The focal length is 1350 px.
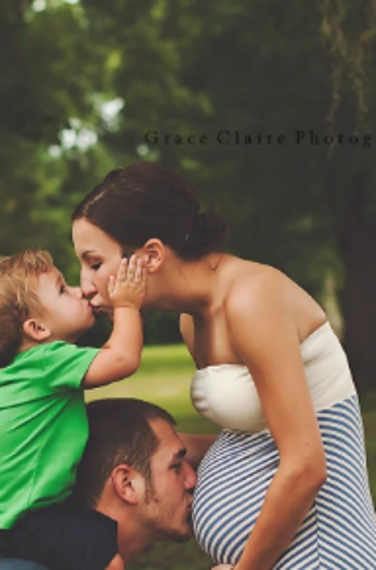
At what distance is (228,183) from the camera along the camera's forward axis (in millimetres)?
19800

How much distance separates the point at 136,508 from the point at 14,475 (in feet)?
0.97

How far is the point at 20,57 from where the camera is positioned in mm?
13451

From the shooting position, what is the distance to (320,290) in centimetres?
3389

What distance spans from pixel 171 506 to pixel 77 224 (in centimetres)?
70

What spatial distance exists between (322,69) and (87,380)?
13.5 m

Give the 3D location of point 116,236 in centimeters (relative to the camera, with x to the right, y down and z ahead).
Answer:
(-16, -11, 312)

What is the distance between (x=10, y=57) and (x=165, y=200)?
9786 mm

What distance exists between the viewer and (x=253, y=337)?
9.73 ft

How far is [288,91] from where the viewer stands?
1851 cm

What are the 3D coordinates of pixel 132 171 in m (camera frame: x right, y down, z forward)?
(-0.13, -0.26, 3.11)

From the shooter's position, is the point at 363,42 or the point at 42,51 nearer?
the point at 363,42

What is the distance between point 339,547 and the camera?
3.07 meters

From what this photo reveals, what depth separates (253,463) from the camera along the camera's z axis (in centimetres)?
308

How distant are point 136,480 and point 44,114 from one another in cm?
710

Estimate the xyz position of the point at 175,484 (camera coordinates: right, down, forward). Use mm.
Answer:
(-30, 471, 3165)

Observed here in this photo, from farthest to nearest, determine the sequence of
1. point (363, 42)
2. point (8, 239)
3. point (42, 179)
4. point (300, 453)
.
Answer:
point (42, 179) > point (8, 239) > point (363, 42) > point (300, 453)

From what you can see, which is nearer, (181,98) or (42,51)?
(42,51)

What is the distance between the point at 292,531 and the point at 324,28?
16.3 ft

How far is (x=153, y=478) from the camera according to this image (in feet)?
10.3

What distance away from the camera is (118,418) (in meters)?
3.18

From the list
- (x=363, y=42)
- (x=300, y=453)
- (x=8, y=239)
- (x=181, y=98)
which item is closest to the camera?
(x=300, y=453)

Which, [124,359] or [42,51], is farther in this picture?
[42,51]
